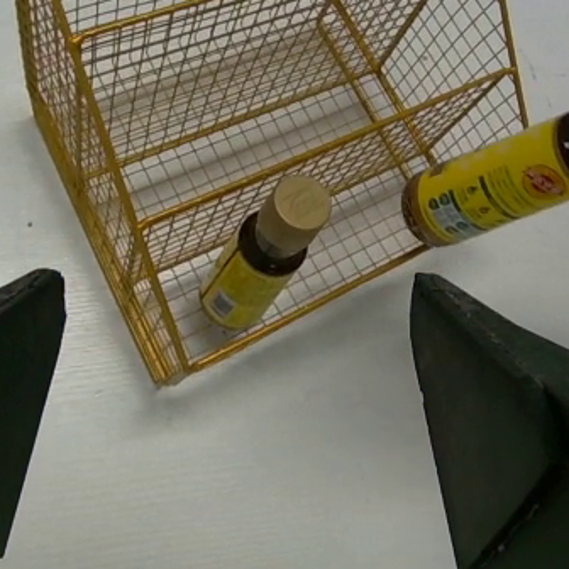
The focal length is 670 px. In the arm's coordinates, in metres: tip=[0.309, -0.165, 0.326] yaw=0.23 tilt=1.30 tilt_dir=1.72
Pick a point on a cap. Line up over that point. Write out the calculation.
Cap: pixel (295, 212)
Where the gripper would land: (114, 421)
Offset right in the image ≈ 0.057 m
Offset up in the image ≈ 0.072 m
Image right, in the arm's axes = (cos(yaw), sin(yaw)) = (cos(0.23), sin(0.23)) = (0.974, 0.228)
Image up, in the arm's axes = (-sin(yaw), cos(yaw)) = (-0.228, 0.974)
Move = offset right × image right + offset up × image up = 0.057 × (0.974, 0.228) + 0.072 × (-0.228, 0.974) = (0.039, 0.083) m
New position = tip + move = (0.309, -0.165) + (0.039, 0.083) = (0.348, -0.082) m
Length of the move = √(0.039² + 0.083²) = 0.092 m
Lined up before moving (within 0.02 m)? 0.092 ≥ 0.02, so no
